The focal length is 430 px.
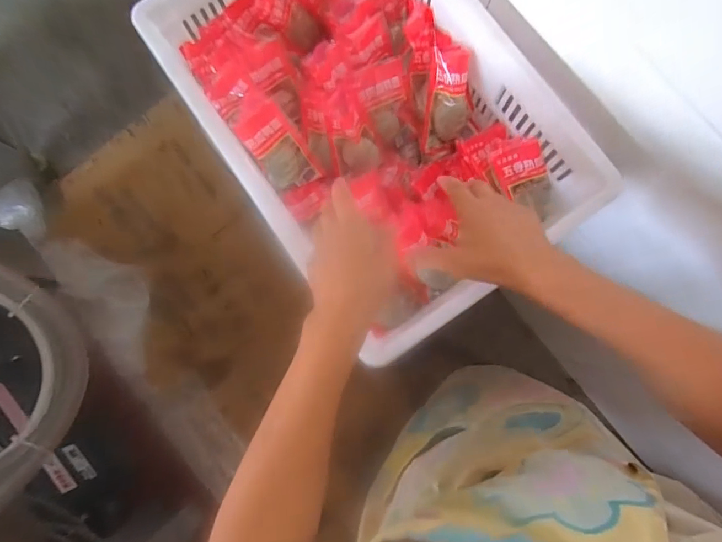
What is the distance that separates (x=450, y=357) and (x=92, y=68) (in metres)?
1.364

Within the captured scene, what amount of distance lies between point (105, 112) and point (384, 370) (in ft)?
3.795

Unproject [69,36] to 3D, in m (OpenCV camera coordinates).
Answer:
(-0.879, -0.707, 1.293)

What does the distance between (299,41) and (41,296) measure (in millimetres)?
530

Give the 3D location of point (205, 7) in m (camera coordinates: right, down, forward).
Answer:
(-0.184, -0.311, 0.506)

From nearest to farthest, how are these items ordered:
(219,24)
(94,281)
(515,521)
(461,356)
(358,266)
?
(515,521), (358,266), (219,24), (461,356), (94,281)

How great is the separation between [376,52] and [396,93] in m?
0.055

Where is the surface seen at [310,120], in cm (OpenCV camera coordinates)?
(-6.2, -18.6, 53.1)

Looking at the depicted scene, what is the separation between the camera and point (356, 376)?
1.063 m

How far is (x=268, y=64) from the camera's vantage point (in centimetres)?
52.7

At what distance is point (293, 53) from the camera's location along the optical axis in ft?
1.862

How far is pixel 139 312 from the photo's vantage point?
1.247m

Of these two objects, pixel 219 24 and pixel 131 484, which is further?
pixel 131 484

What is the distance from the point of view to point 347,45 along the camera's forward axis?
20.03 inches

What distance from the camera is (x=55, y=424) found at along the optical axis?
0.620 metres

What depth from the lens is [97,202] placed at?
1.287m

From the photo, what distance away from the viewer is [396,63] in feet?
1.724

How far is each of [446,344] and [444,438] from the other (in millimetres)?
569

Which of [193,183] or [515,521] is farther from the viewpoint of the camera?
[193,183]

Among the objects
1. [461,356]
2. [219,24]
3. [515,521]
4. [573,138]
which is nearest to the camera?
[515,521]

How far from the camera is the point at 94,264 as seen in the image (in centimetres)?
121.2

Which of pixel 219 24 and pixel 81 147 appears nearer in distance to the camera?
pixel 219 24

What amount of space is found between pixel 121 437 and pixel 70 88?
1.049m
